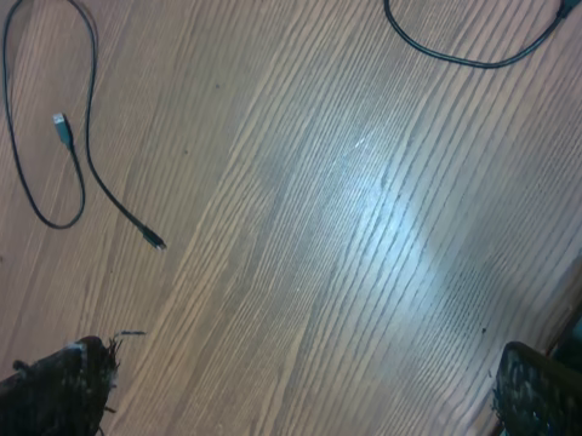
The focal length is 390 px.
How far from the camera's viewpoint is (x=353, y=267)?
397 millimetres

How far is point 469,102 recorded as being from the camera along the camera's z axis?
13.75 inches

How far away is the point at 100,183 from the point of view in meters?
0.518

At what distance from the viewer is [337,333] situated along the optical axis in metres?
0.406

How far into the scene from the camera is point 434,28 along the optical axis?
358 millimetres

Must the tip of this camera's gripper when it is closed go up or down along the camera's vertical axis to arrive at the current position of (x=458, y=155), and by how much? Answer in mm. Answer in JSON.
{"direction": "up", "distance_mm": 92}

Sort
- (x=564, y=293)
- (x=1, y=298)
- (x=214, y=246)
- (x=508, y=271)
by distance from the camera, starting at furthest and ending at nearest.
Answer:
(x=1, y=298) → (x=214, y=246) → (x=508, y=271) → (x=564, y=293)

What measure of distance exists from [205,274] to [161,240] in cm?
7.2

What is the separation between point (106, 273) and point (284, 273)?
0.832 ft

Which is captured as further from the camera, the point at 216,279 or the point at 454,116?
the point at 216,279

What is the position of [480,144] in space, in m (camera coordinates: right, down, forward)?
(0.172, -0.066, 0.347)

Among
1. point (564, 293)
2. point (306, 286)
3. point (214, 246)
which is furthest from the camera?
point (214, 246)

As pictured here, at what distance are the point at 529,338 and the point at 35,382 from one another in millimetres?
361

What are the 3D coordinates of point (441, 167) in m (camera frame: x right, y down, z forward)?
(0.142, -0.047, 0.361)

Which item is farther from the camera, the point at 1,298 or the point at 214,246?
the point at 1,298

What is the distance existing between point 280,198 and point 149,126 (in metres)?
0.195

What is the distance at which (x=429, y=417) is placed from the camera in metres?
0.374

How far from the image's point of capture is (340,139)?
39.7 centimetres

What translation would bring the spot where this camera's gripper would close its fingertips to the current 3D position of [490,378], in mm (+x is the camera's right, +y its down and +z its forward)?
(170, 106, 239)

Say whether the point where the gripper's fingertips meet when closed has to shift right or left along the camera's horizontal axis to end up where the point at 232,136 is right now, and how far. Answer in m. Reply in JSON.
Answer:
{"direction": "left", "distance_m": 0.069}

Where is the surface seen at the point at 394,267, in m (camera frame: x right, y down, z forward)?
(0.102, 0.048, 0.382)

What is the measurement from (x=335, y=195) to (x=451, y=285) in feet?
0.464

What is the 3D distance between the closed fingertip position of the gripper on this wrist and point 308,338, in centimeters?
33.8

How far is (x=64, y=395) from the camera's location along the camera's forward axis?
81mm

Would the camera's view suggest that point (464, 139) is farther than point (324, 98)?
No

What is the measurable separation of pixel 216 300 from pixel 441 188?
0.909ft

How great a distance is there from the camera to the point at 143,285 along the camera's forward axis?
500mm
